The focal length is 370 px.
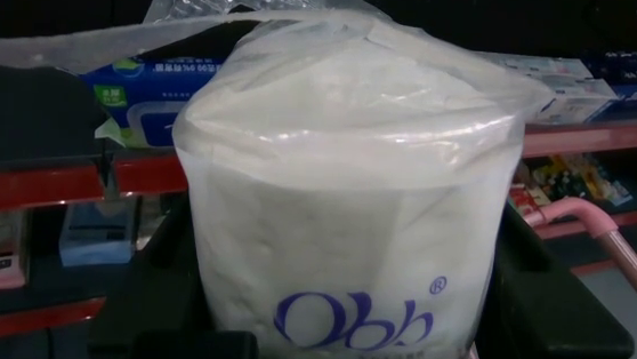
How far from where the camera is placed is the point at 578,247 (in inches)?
42.76

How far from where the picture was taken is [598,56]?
54.8 cm

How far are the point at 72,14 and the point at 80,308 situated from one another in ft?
1.618

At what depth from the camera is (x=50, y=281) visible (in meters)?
0.644

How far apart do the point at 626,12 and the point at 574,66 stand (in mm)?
453

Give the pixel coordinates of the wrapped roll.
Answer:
[339,228]

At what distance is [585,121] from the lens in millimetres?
535

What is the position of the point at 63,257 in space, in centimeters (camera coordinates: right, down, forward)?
(-45.3, 13.9, 64.9)

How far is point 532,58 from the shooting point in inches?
20.32

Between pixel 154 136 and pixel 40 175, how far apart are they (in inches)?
4.67

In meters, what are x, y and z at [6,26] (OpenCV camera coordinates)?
(-0.367, -0.179, 0.420)

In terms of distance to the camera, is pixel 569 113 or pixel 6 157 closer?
pixel 6 157

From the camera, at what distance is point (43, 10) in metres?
0.444

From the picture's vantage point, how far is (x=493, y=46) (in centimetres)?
66.9

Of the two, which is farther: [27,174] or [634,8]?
[634,8]

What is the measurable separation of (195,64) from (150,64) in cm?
3.4

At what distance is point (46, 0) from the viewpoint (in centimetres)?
45.1
